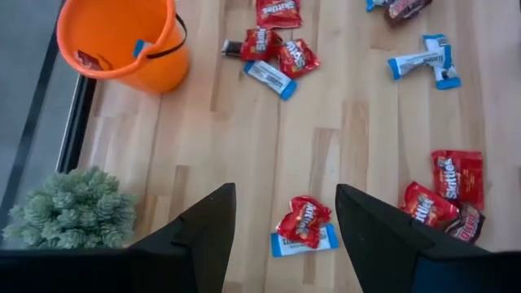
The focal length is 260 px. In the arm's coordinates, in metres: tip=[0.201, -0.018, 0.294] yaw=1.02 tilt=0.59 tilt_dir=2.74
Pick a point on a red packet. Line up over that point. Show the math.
Red packet: pixel (304, 221)
Going straight down, the gripper lands at: (290, 208)
Gap right in the picture ≈ 0.018 m
Gap up in the picture ≈ -0.020 m
Picture right, in the arm's axes = (cos(yaw), sin(yaw)) = (cos(1.02), sin(1.02)) = (0.523, 0.852)
Picture up, in the arm's axes = (-sin(yaw), cos(yaw)) = (-0.852, 0.523)
Move = gap right × picture right + gap up × picture up = 0.018 × (0.523, 0.852) + (-0.020) × (-0.852, 0.523) = (0.026, 0.005) m
Target = tip + move = (0.201, -0.018) + (0.026, 0.005) = (0.227, -0.013) m
Length of the move = √(0.026² + 0.005²) = 0.026 m
Lined up before moving (within 0.02 m)? 0.026 ≥ 0.02, so no
